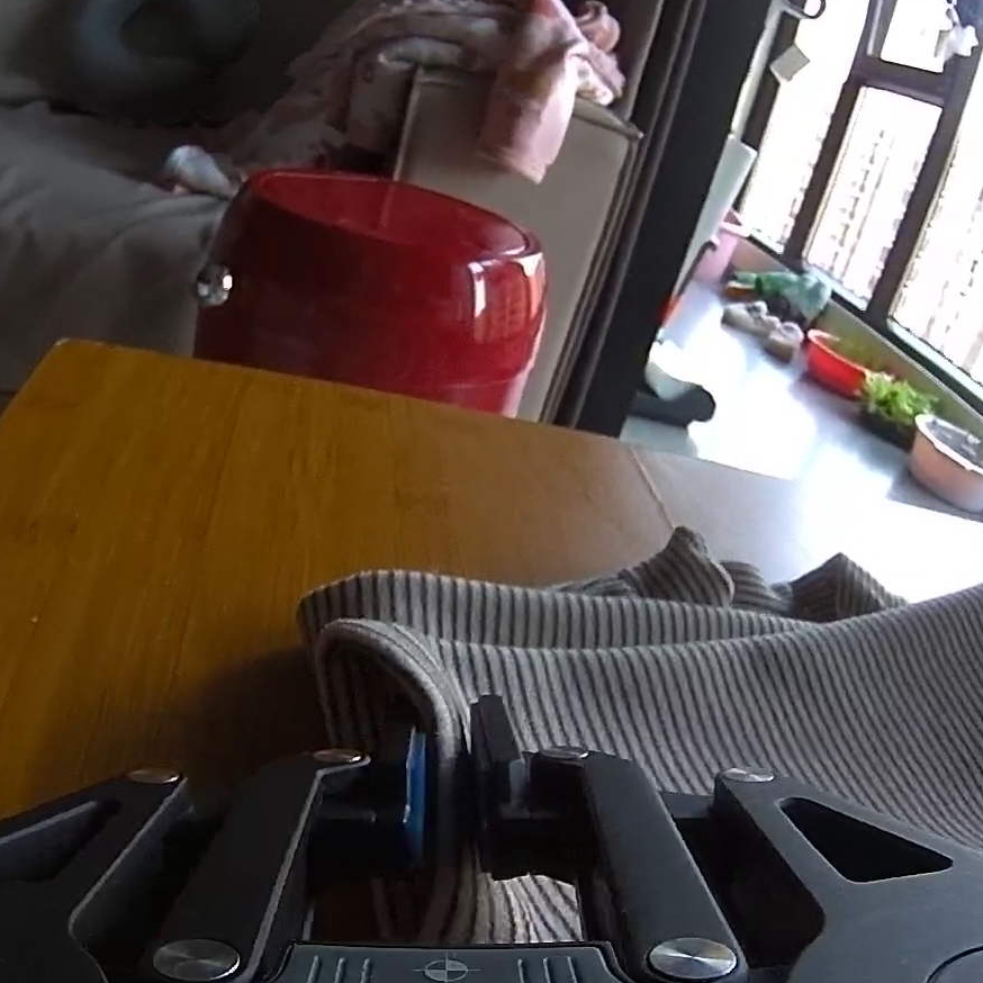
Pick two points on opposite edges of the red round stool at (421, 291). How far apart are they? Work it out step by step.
Physical size ≈ 24.4 cm
Edges: (212, 252), (543, 314)
Apparent size = √((543 - 212)² + (314 - 252)²) = 337 px
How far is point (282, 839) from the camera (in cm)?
7.9
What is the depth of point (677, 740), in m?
0.184
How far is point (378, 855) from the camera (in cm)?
9.5
